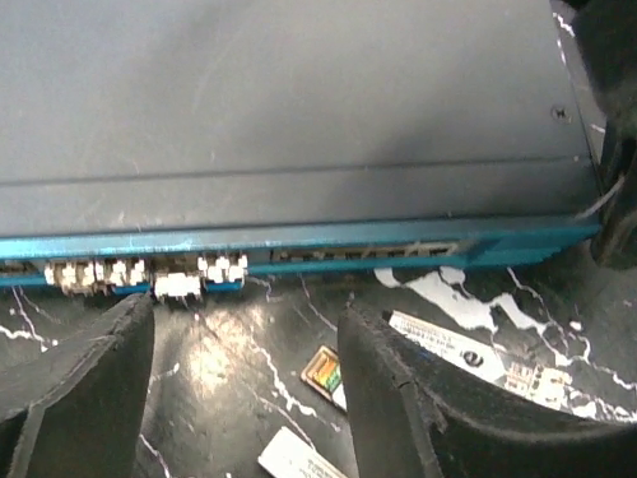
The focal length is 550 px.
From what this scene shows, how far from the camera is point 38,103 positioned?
0.500 feet

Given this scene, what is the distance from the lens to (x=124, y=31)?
0.534ft

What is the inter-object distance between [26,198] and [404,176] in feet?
0.345

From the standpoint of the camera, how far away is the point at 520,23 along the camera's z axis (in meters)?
0.178

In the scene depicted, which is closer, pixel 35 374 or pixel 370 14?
pixel 35 374

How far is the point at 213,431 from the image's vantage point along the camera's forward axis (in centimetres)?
17.1

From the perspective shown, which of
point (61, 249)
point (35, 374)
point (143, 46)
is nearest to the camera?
point (35, 374)

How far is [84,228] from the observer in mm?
143

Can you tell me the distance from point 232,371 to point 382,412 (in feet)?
0.282

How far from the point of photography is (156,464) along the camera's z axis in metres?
0.166

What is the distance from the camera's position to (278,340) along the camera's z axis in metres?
0.183

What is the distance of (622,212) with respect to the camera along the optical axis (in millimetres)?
153

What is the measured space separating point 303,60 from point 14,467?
0.136 metres

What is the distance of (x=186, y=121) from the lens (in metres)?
0.156

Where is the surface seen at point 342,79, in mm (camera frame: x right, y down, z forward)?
(6, -47, 165)

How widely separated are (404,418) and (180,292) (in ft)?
0.294

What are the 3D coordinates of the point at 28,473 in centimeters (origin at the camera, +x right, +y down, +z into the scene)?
(-3.6, 2.9, 6.4)

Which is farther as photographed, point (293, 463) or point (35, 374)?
point (293, 463)

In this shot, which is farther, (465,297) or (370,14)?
(465,297)

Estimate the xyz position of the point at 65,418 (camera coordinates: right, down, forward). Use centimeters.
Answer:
(-3.7, 2.6, 7.7)

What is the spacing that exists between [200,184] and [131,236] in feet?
0.078

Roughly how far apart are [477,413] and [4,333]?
0.159 meters

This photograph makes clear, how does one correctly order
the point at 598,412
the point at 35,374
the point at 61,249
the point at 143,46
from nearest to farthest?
the point at 35,374 → the point at 61,249 → the point at 143,46 → the point at 598,412
